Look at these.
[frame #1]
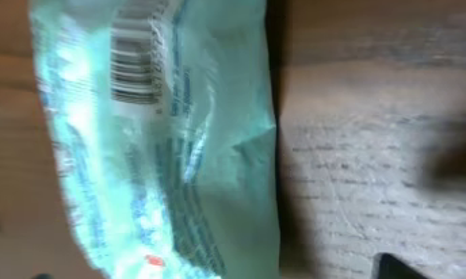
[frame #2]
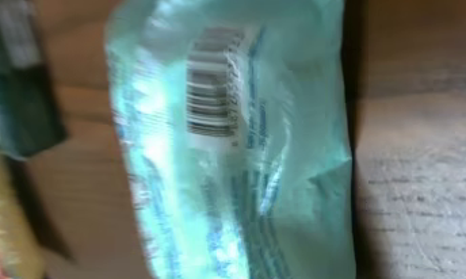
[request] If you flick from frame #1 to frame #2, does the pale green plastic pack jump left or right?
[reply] right
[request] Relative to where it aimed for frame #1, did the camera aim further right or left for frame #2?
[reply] left
